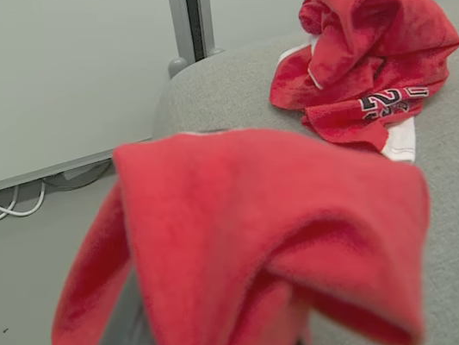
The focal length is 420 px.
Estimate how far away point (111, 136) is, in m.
0.856
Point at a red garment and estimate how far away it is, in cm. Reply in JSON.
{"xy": [360, 78], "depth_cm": 31.7}
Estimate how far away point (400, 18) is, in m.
0.297
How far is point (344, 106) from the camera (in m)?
0.317
